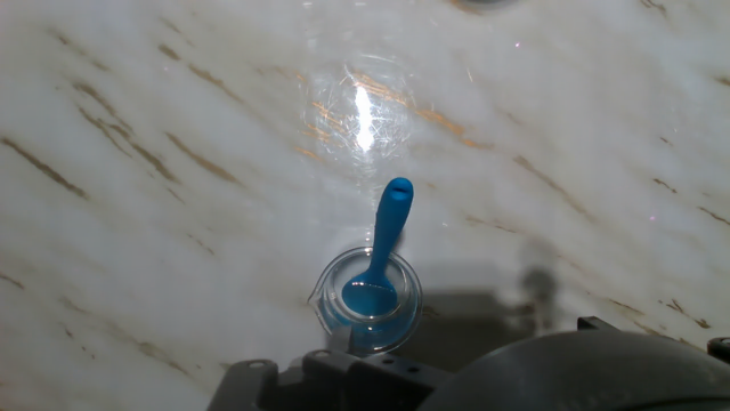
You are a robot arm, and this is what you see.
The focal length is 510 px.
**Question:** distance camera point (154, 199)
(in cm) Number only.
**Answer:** 42.3

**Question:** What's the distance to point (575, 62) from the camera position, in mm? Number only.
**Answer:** 421

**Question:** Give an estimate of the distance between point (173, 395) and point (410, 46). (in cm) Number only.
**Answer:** 34.5

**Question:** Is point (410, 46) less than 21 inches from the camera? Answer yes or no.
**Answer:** yes

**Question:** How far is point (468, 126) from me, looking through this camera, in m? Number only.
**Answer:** 0.422

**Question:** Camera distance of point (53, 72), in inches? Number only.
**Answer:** 16.6

